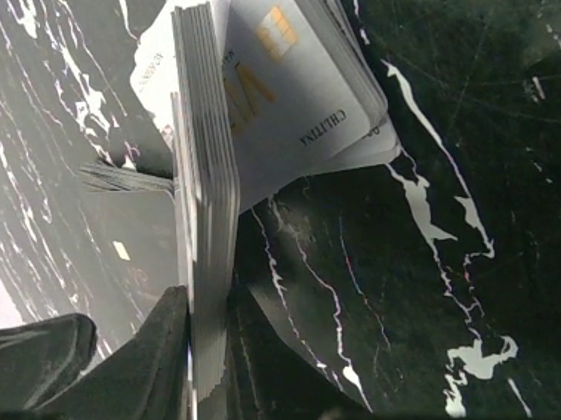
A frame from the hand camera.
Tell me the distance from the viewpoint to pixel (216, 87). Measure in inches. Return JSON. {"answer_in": 4.9}
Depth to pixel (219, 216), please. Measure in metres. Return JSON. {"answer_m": 0.124}
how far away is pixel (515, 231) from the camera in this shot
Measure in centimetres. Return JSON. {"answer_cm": 12.6}
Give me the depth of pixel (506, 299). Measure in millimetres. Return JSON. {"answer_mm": 136}
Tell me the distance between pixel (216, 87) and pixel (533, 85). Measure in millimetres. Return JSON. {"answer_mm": 56}
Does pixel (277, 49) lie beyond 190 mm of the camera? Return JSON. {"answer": false}
